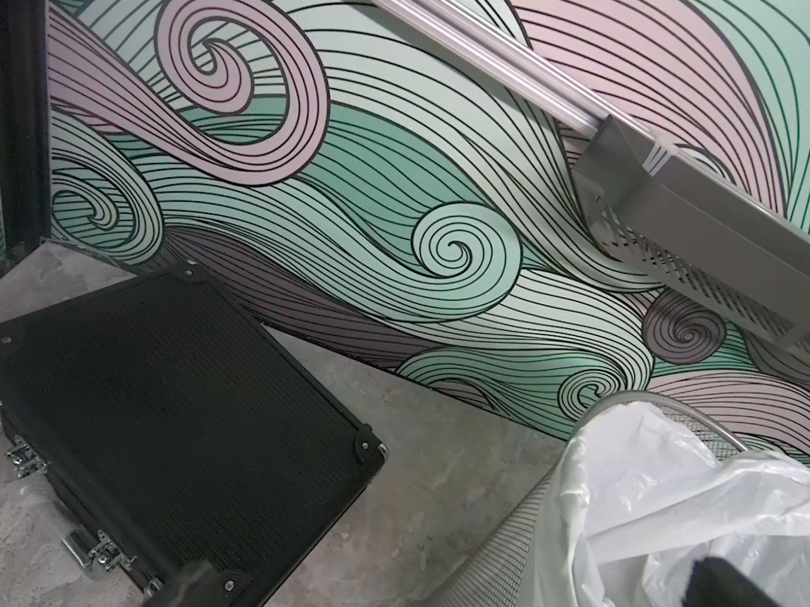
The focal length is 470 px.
> The black case located at [201, 454]: how long?
0.298 meters
> Depth to the black case located at [201, 454], please.
0.391 meters
